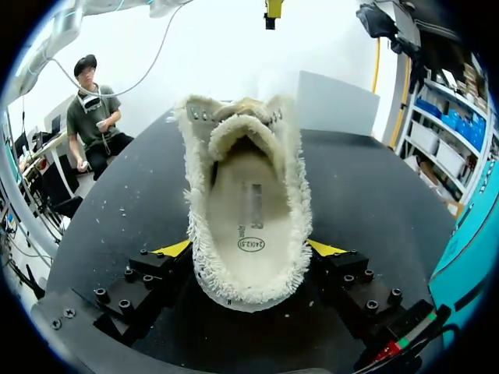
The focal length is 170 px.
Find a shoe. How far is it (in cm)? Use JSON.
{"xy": [249, 156], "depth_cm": 15.4}
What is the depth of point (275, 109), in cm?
12.8
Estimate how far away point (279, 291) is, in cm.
6.8
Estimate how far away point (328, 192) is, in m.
0.182
